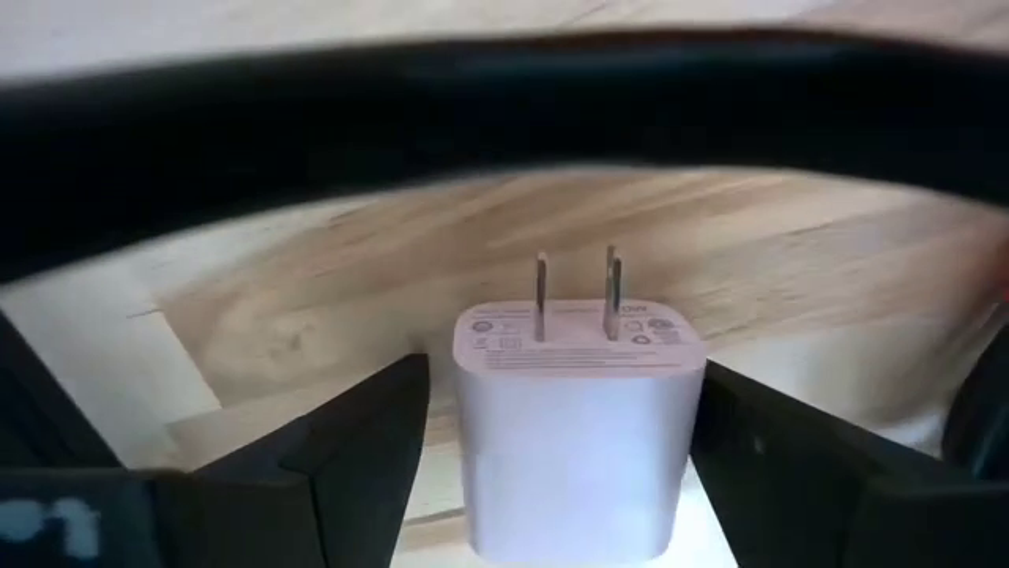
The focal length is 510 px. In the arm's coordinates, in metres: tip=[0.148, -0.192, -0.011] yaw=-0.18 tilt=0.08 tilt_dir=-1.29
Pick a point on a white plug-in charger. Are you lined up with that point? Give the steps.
White plug-in charger: pixel (577, 423)
Where the gripper would land: (555, 378)
Error right in the image ≈ 0.001 m
Error up in the image ≈ 0.008 m (as if seen from straight overhead; perspective puts the point's pixel below the landing spot)
Image right, in the arm's axes = (cos(yaw), sin(yaw)) = (cos(-0.18), sin(-0.18)) = (0.984, -0.179)
Image up, in the arm's axes = (-sin(yaw), cos(yaw)) = (0.179, 0.984)
Move = error right * image right + error up * image up = 0.001 * (0.984, -0.179) + 0.008 * (0.179, 0.984) = (0.002, 0.008) m
Goal = tip + move = (0.148, -0.192) + (0.002, 0.008) = (0.150, -0.184) m
Length of the move = sqrt(0.002^2 + 0.008^2) = 0.008 m
Lined up (within 0.02 m)? 0.008 < 0.02, so yes
